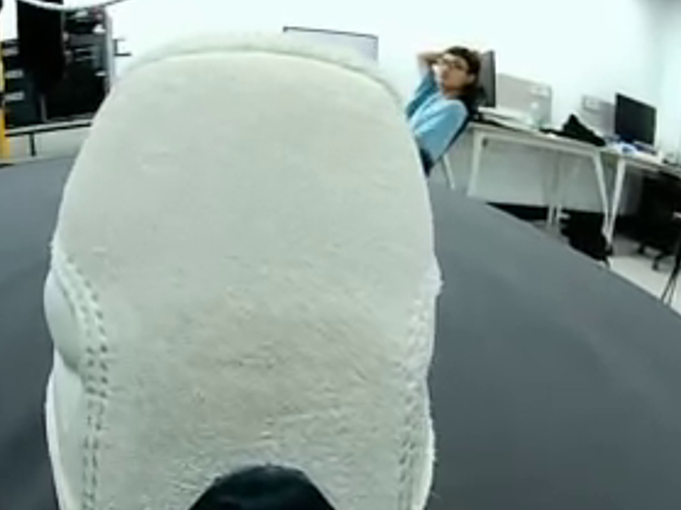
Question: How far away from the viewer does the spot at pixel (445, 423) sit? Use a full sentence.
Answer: The spot at pixel (445, 423) sits 18.8 centimetres from the camera.

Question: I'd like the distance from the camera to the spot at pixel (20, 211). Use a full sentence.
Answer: The scene depth at the spot at pixel (20, 211) is 46.1 centimetres.

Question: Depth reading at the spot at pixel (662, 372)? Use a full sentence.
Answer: In camera coordinates, the spot at pixel (662, 372) has a depth of 24.7 centimetres.

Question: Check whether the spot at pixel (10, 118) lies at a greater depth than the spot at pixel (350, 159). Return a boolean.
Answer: true

